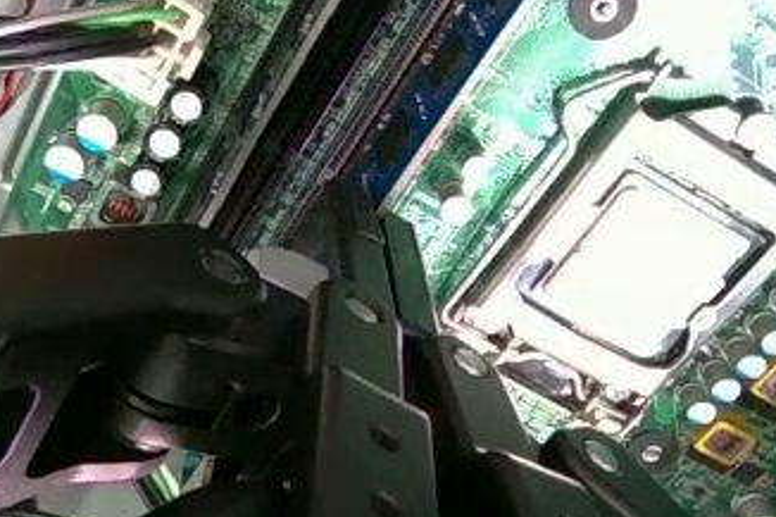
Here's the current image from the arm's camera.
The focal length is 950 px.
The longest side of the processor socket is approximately 2.9 inches.
